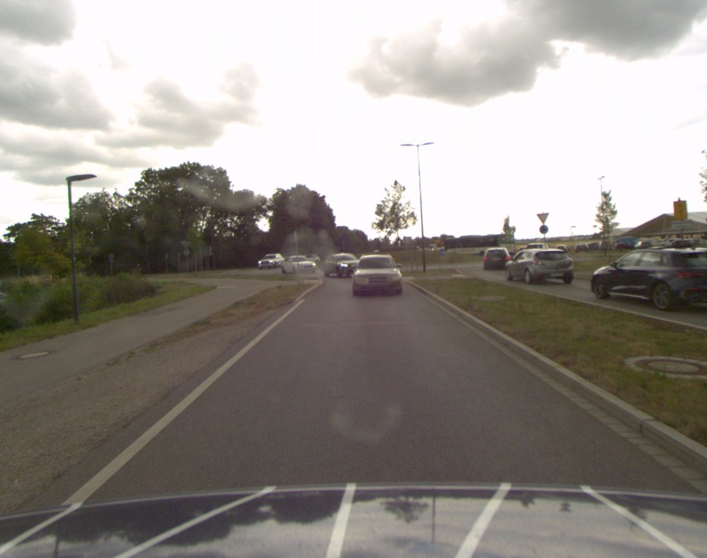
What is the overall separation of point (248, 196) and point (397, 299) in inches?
2496

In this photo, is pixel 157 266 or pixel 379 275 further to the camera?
pixel 157 266

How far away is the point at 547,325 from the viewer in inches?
351

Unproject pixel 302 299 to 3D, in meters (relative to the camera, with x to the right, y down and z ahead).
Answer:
(-1.83, 0.69, 16.04)

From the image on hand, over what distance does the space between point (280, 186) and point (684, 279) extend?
69639mm

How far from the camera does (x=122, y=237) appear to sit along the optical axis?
6872cm

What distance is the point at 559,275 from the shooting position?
17628 mm

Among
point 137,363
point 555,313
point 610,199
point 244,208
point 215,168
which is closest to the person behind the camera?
point 137,363

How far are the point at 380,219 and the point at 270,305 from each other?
38117mm

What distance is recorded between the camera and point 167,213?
61407 millimetres

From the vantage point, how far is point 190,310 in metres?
15.4

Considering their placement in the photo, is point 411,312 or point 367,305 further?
point 367,305

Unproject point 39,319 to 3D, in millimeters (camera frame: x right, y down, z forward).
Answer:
(-10715, 1347, 15622)

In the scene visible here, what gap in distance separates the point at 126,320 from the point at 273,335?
23.2 ft

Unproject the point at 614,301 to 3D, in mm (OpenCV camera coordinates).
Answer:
(7396, 612, 13058)

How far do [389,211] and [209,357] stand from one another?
1715 inches

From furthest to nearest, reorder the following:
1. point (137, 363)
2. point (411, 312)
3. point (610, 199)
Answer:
point (610, 199), point (411, 312), point (137, 363)

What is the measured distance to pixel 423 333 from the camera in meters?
9.03

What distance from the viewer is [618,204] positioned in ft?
111

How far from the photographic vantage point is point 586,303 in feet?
41.5

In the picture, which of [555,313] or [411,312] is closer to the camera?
[555,313]

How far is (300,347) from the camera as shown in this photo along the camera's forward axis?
317 inches

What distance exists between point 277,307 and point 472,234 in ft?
164
